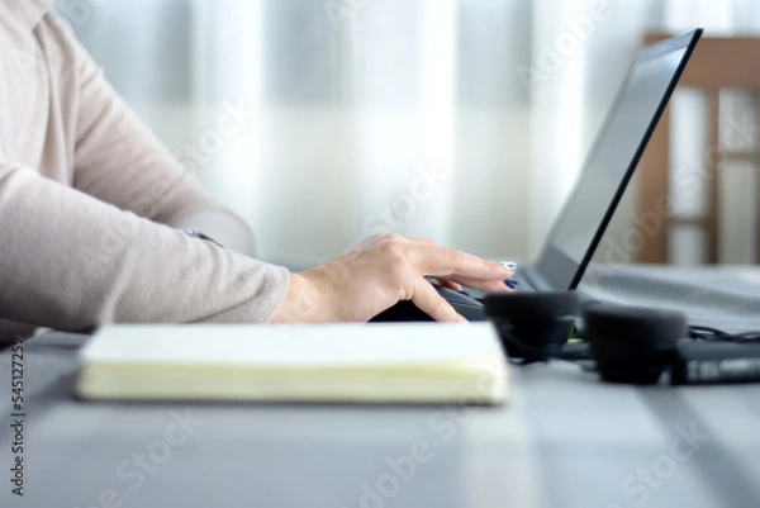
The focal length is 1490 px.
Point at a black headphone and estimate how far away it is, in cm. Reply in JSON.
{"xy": [604, 335], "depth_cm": 72.5}
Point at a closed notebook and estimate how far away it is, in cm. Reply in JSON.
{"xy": [297, 365], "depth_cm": 66.8}
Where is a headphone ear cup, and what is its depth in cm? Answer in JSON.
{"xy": [632, 341], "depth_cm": 72.2}
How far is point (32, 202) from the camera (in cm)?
81.0
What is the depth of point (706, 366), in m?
0.73
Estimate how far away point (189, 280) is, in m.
0.80
